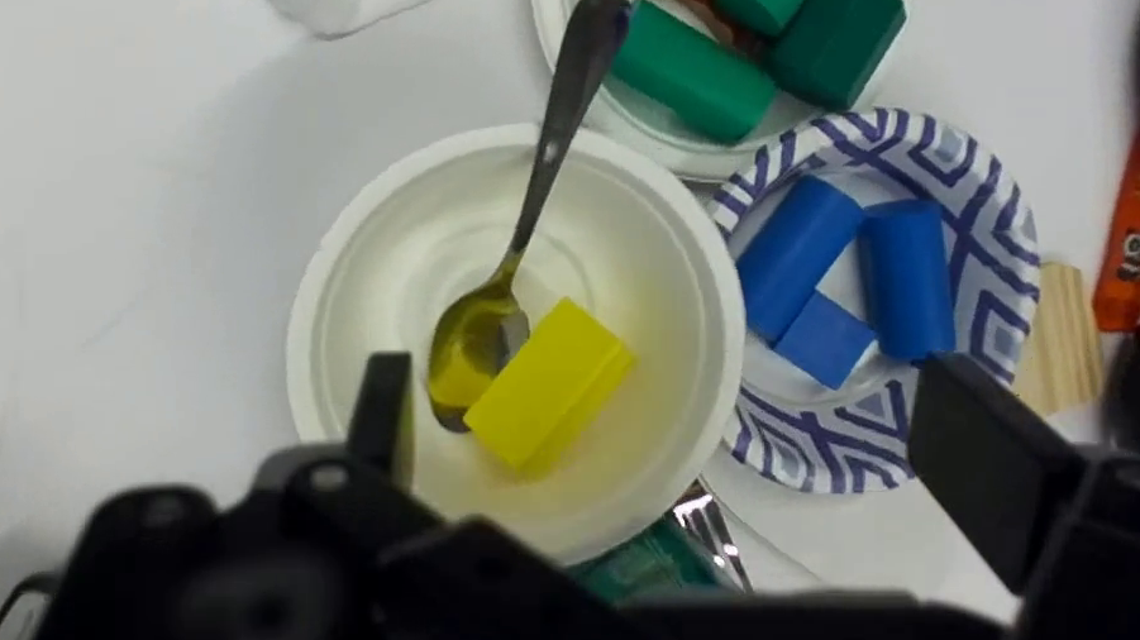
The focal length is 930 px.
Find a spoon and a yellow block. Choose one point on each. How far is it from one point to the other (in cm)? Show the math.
Spoon: at (482, 328), depth ~ 33.5 cm
Yellow block: at (549, 391), depth ~ 32.8 cm
Difference across the image ~ 3.2 cm
Depth difference = 33.5 - 32.8 = 0.7 cm
Total distance = sqrt(difference across the image**2 + depth difference**2) = sqrt(3.2**2 + 0.7**2) = 3.3 cm
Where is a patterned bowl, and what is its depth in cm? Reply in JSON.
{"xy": [819, 435], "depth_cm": 37.7}
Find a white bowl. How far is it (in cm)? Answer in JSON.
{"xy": [628, 252], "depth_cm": 33.5}
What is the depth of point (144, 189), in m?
0.327
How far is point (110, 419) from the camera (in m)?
0.340
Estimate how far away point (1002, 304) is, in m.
0.351
